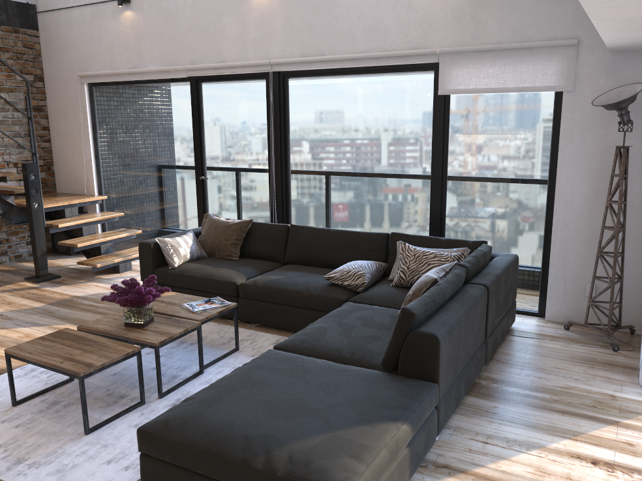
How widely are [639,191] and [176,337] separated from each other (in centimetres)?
338

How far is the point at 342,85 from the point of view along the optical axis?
17.2 feet

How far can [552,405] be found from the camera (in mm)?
3259

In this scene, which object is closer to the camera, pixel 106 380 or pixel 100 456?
pixel 100 456

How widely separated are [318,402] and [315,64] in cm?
355

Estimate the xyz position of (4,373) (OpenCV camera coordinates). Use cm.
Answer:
(-207, 87, 378)

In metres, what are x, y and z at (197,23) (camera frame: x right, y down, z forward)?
(-1.23, -2.16, 5.80)

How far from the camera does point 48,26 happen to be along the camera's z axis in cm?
684

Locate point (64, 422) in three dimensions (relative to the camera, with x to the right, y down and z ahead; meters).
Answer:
(-1.39, 0.99, 3.13)

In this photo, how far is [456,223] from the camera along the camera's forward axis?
4.97 m

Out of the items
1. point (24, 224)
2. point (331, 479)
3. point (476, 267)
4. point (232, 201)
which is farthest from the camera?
point (24, 224)

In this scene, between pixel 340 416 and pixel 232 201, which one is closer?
pixel 340 416

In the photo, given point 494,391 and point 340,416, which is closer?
point 340,416

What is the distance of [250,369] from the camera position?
9.59 ft

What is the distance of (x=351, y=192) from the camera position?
5.40 m

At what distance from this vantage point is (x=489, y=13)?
4.46m

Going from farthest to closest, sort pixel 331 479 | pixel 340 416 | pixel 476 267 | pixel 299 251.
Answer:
pixel 299 251, pixel 476 267, pixel 340 416, pixel 331 479

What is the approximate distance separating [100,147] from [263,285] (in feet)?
11.7

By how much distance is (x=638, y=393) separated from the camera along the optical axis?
11.1 feet

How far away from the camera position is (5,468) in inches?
107

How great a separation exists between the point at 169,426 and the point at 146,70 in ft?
15.5

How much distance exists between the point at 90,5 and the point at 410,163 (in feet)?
13.4

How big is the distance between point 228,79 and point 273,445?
4399mm
